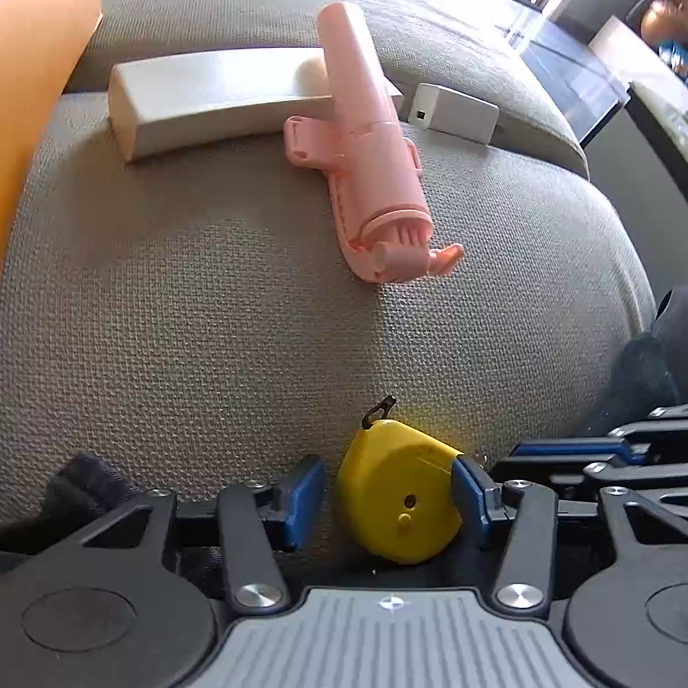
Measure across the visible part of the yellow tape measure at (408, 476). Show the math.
Actual size ~ 4.1 cm
Endpoints: (357, 540), (438, 440)
Apparent size = sqrt((438 - 357)**2 + (540 - 440)**2) = 129 px
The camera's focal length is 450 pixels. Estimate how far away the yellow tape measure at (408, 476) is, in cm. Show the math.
Depth = focal length * actual size / apparent size = 450 * 4.1 / 129 = 14.3 cm
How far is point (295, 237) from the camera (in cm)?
17.6
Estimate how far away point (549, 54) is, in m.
1.673
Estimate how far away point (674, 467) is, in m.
0.120
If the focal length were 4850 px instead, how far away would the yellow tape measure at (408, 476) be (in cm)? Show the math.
Depth = focal length * actual size / apparent size = 4850 * 4.1 / 129 = 154.1 cm
